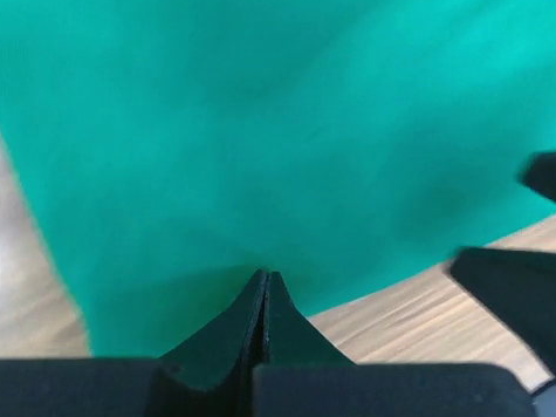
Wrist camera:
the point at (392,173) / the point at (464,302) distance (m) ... 0.095
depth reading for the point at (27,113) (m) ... 0.129
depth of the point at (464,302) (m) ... 0.232
